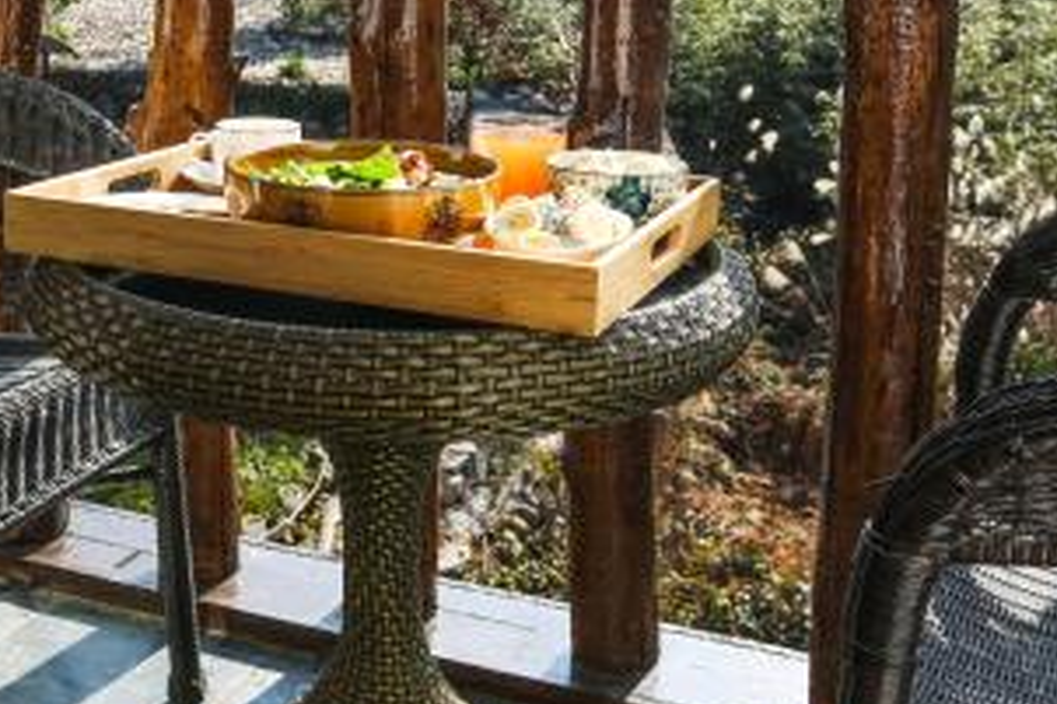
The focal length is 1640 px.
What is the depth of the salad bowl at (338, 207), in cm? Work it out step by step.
Opposite edges: (223, 184), (494, 193)
Real size ≈ 23.4 cm
Size in the image = √((494 − 223)² + (193 − 184)²) = 271 px
Distance from the camera = focal length × real size ÷ size in the image = 1640 × 23.4 ÷ 271 = 141.6 cm
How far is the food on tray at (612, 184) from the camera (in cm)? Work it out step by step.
Opposite edges: (550, 168), (687, 183)
Real size ≈ 12.7 cm
Size in the image = √((687 − 550)² + (183 − 168)²) = 138 px
Distance from the camera = focal length × real size ÷ size in the image = 1640 × 12.7 ÷ 138 = 150.9 cm
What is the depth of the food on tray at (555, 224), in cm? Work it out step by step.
Opposite edges: (482, 223), (635, 229)
Real size ≈ 12.8 cm
Size in the image = √((635 − 482)² + (229 − 223)²) = 153 px
Distance from the camera = focal length × real size ÷ size in the image = 1640 × 12.8 ÷ 153 = 137.2 cm
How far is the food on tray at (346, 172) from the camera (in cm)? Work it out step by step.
Opposite edges: (258, 171), (433, 166)
Real size ≈ 15.9 cm
Size in the image = √((433 − 258)² + (171 − 166)²) = 175 px
Distance from the camera = focal length × real size ÷ size in the image = 1640 × 15.9 ÷ 175 = 149.0 cm
